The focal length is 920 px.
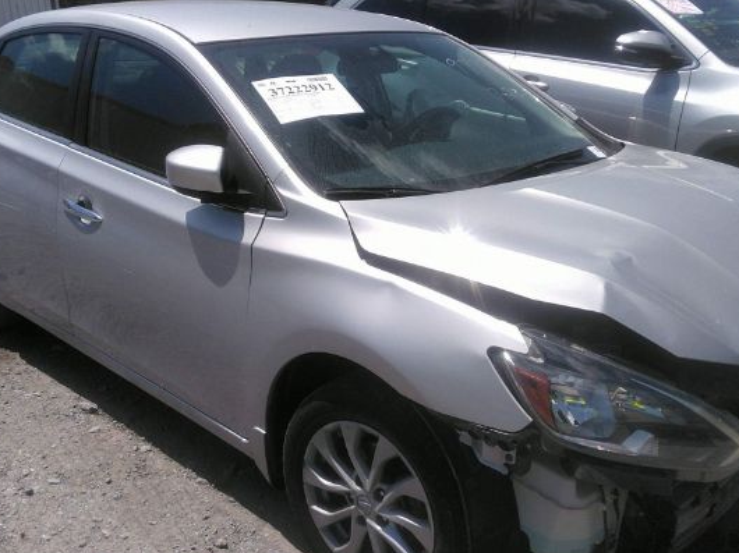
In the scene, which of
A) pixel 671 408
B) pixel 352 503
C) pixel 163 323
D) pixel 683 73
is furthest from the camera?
pixel 683 73

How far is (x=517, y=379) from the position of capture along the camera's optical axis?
2.27m

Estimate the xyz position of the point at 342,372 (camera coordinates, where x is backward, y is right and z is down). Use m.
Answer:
(-2.73, -0.08, 0.28)

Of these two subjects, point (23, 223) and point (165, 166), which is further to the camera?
point (23, 223)

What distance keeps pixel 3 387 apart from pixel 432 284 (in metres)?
2.70

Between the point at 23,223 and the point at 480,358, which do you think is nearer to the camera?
the point at 480,358

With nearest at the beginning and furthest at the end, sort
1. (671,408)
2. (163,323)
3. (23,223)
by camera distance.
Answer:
(671,408) → (163,323) → (23,223)

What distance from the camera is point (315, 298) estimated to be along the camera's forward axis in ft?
8.90

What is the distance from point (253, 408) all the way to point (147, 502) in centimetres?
73

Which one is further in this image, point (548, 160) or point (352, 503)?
point (548, 160)

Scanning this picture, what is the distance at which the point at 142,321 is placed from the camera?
134 inches

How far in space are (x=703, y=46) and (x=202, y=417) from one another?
376 centimetres

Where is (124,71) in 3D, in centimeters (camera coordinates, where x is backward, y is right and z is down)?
(-367, -97, -81)

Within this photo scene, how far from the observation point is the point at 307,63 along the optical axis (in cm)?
339

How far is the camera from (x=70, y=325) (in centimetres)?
392

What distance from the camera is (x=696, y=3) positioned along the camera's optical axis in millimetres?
5794

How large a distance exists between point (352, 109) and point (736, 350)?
1.56 meters

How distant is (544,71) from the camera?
5.91 meters

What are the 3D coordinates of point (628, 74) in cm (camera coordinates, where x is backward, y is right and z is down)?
(-555, 156, -122)

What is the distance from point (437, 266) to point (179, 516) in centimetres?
150

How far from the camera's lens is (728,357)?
7.81 feet

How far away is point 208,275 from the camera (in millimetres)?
3083

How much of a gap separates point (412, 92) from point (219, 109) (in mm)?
794
